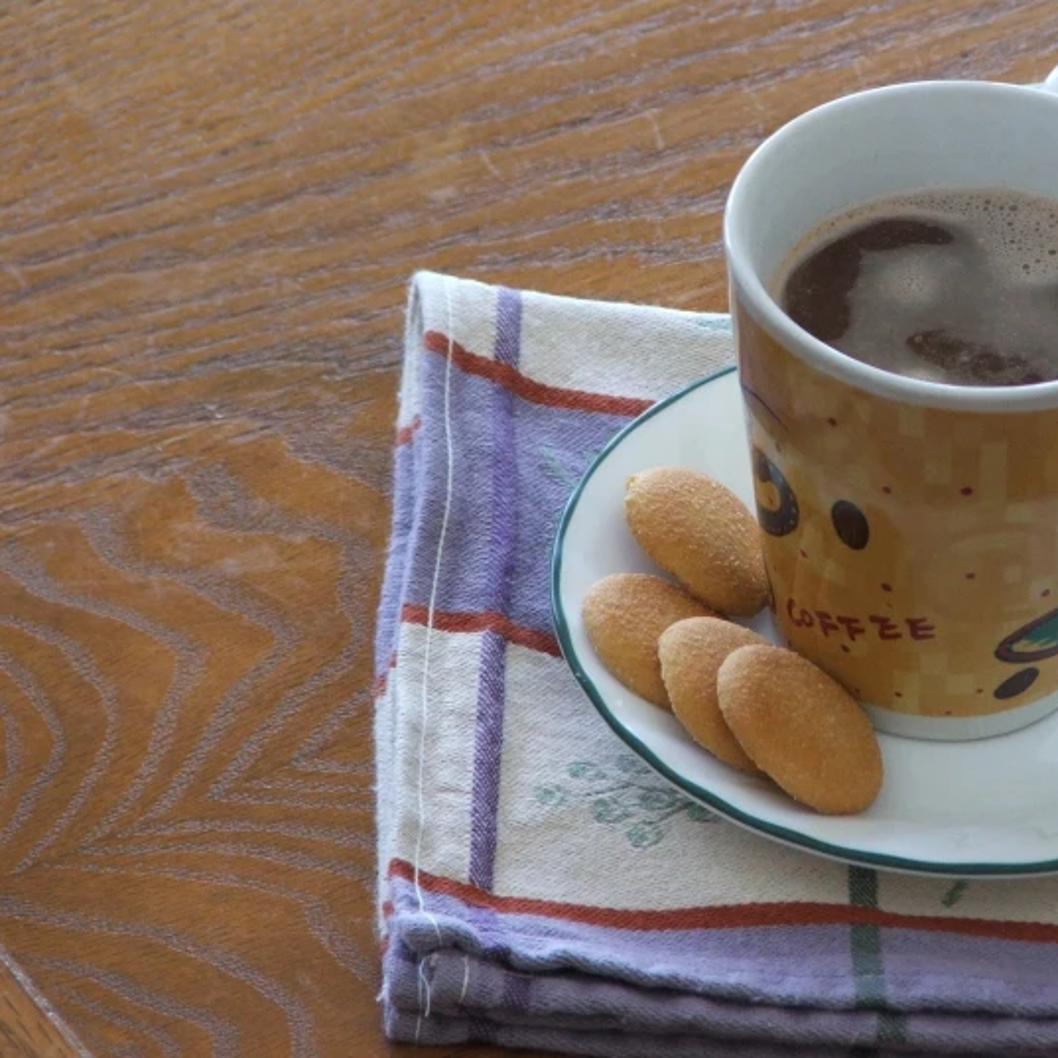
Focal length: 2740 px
From the lens, the ceramic mug @ (x=956, y=471) is about 480 mm away.
